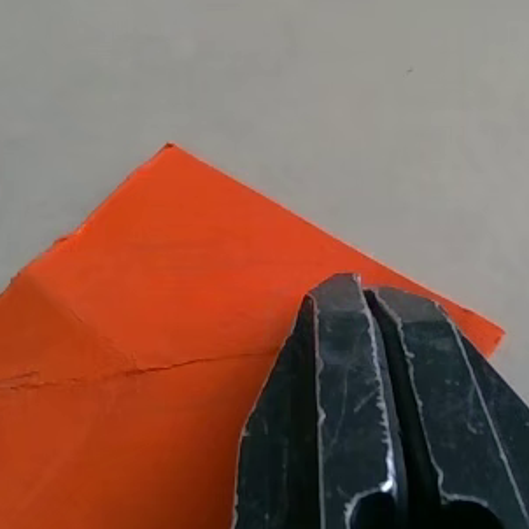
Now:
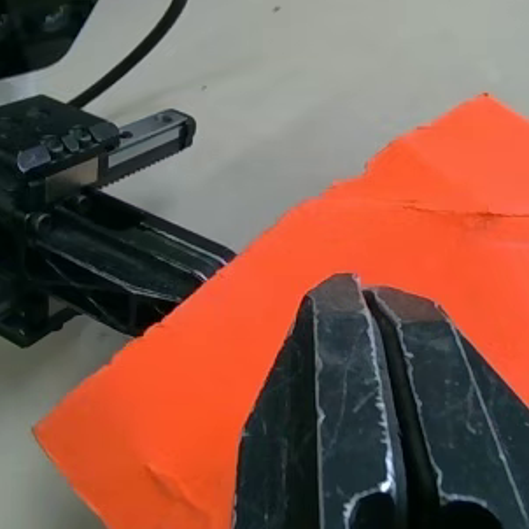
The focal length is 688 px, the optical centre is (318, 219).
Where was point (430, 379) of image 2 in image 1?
on the gripper
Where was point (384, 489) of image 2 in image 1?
on the gripper
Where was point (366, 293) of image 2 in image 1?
on the gripper
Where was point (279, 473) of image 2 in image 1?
on the gripper
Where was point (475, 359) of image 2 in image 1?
on the gripper
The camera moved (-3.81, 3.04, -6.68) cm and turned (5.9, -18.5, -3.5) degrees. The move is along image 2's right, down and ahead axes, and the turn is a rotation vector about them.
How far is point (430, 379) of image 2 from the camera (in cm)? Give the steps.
Same point in image 1: it moves with the camera, so can't triangulate
Estimated depth: about 7.0 cm
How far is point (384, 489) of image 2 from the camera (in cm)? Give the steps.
Same point in image 1: it moves with the camera, so can't triangulate
Estimated depth: about 5.9 cm
